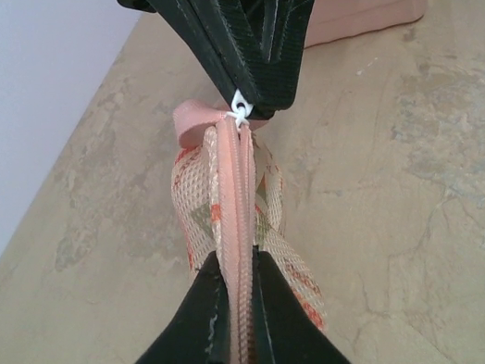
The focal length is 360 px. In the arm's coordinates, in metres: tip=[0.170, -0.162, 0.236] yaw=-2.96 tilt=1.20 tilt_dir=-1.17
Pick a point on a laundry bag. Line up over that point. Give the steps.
Laundry bag: at (192, 226)
Where the gripper would land: (240, 272)
Gap right in the picture ≈ -0.019 m
Gap up in the picture ≈ 0.020 m
Picture right, in the arm's axes = (cos(yaw), sin(yaw)) = (cos(-2.96), sin(-2.96)) = (-0.984, -0.181)
Picture up, in the arm's axes = (-sin(yaw), cos(yaw)) = (0.181, -0.984)
Move = gap right · picture right + gap up · picture up = -0.019 · (-0.984, -0.181) + 0.020 · (0.181, -0.984) = (0.022, -0.016) m
New position = tip + move = (0.170, -0.162) + (0.022, -0.016) = (0.192, -0.178) m
Distance to move = √(0.022² + (-0.016)²) = 0.027 m
Lined up before the move (within 0.02 m)? 0.027 ≥ 0.02, so no
